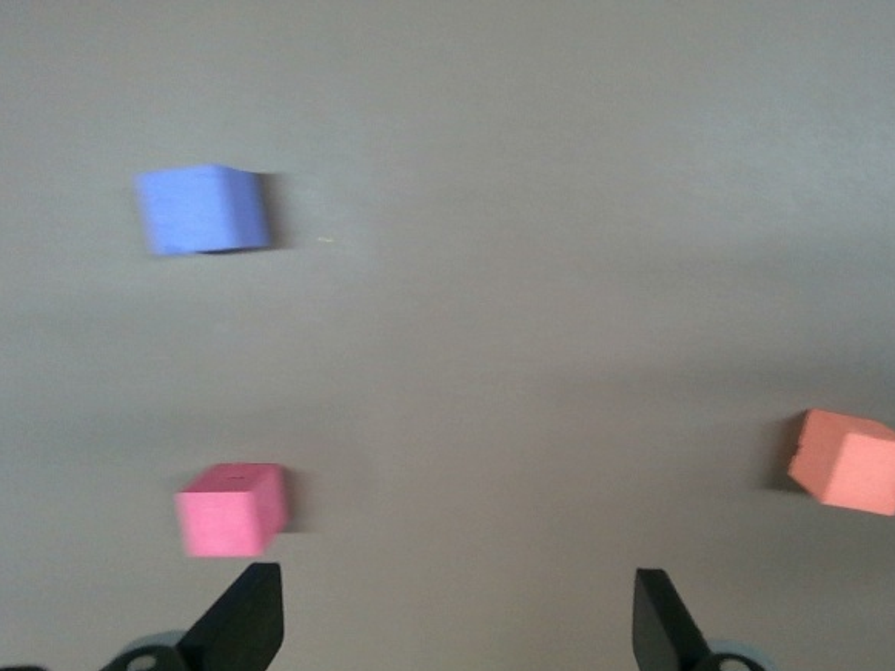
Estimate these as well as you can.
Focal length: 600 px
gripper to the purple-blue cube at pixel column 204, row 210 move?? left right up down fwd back left: 8.0 inches, up: 6.3 inches and forward: 11.1 inches
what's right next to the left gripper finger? A pink cube
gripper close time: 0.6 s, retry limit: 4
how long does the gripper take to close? The gripper close time is 0.6 s.
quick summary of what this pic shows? A blue, a pink and an orange-red cube sit spread out on a plain grey surface, with two black gripper fingers at the bottom edge.
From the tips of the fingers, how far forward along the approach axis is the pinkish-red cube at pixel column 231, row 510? around 12.6 inches
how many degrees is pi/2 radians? 90 degrees
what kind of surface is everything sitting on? A plain, smooth grey surface
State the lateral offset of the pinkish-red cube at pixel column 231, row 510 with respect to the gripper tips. left: 8.2 inches
